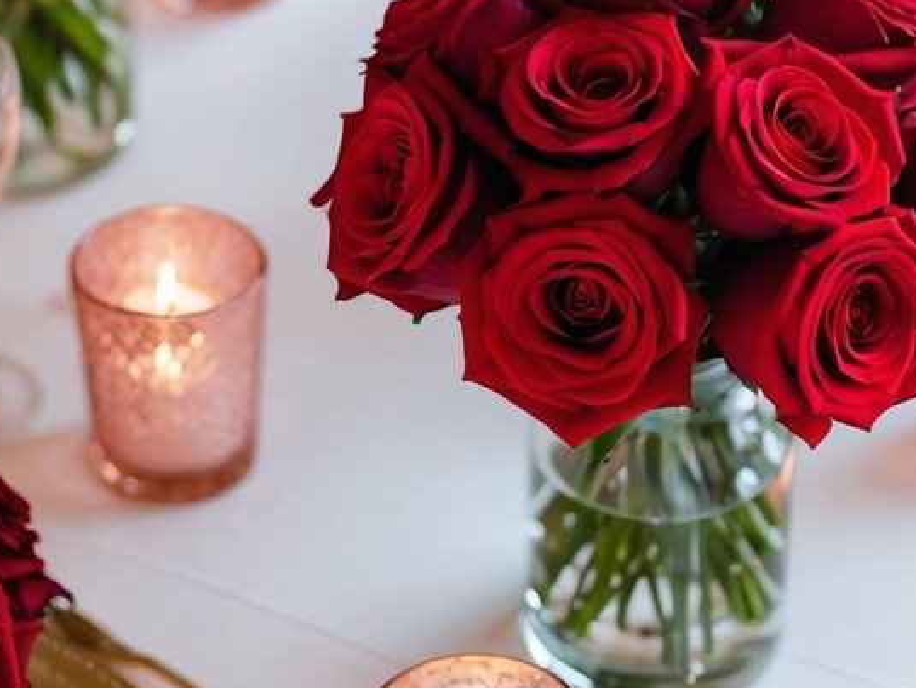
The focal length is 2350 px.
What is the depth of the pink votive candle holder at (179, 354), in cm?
108.7
